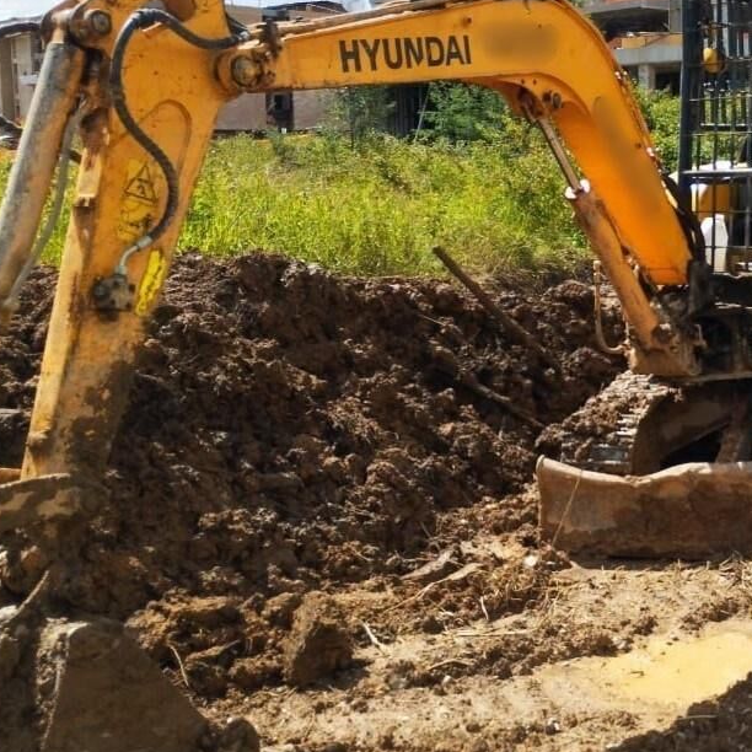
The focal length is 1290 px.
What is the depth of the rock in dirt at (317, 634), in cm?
482.4
